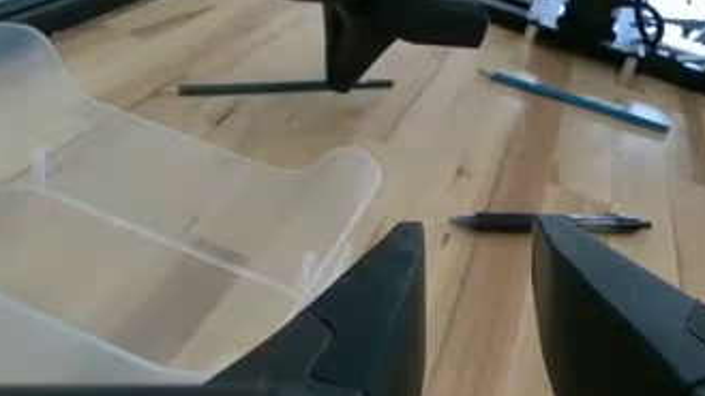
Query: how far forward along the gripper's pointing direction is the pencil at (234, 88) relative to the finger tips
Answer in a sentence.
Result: Counting only the direction the gripper points, the pencil at (234, 88) is ahead of the jaw tips by 364 mm.
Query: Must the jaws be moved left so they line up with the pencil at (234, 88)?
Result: yes
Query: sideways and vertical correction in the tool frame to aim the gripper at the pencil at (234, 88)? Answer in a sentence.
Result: The sideways and vertical offset from the gripper's axis to the pencil at (234, 88) is 134 mm left and 82 mm down.
